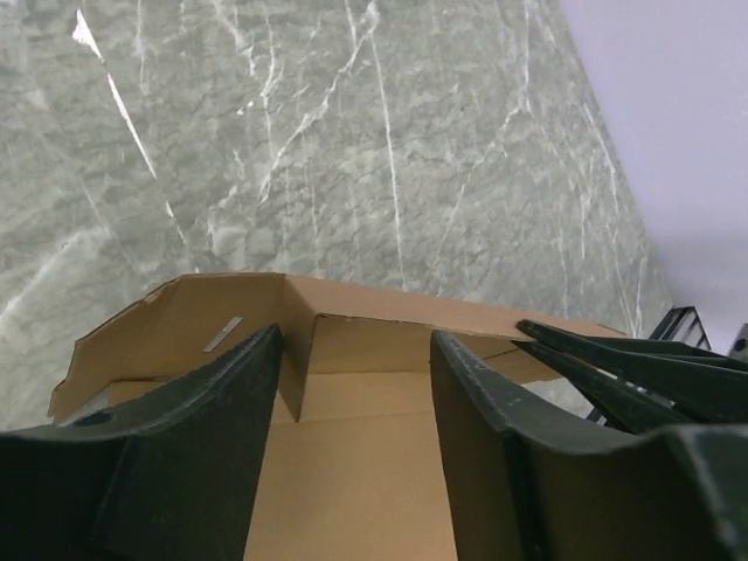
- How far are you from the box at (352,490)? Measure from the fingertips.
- 186 millimeters.
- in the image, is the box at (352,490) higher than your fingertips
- No.
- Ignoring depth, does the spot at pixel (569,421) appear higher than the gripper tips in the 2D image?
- No.
